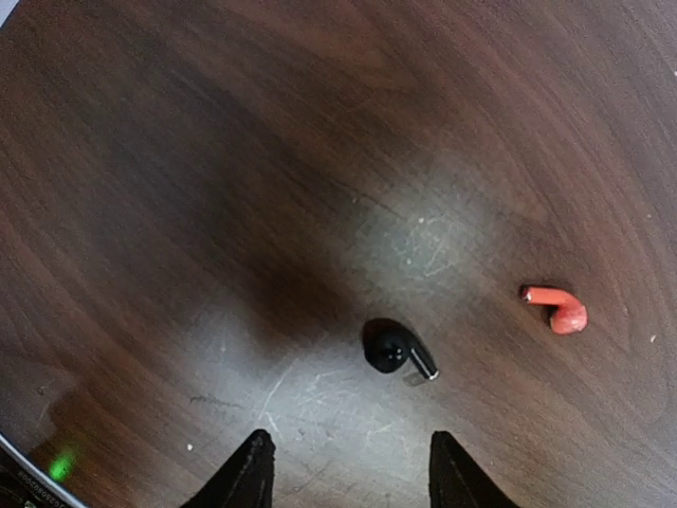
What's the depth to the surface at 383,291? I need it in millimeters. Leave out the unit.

128

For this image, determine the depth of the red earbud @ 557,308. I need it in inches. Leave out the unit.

5

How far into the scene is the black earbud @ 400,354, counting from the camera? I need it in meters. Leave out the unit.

0.12

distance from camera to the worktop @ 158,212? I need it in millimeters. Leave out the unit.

114

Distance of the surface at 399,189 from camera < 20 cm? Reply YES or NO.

YES

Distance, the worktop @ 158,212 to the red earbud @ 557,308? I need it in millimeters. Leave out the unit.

162

